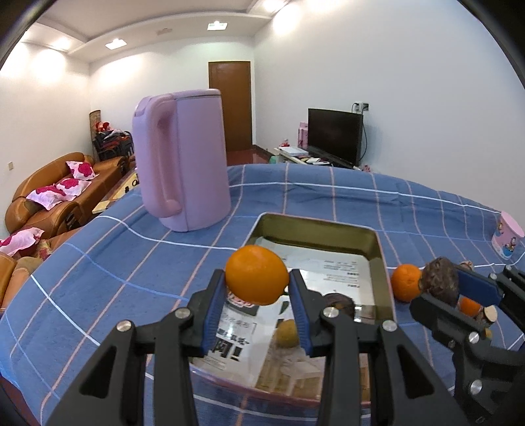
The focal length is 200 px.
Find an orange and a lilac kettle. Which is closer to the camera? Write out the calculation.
Orange: pixel (257, 274), depth ≈ 10.5 cm
Lilac kettle: pixel (182, 157), depth ≈ 24.7 cm
Depths: 10.5 < 24.7
Closer to the camera: orange
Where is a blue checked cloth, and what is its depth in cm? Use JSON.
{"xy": [131, 256], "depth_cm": 24.4}
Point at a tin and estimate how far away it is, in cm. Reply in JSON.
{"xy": [320, 233], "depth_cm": 24.5}
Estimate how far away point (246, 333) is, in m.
0.160
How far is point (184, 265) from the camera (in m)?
0.239
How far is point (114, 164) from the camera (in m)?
2.389
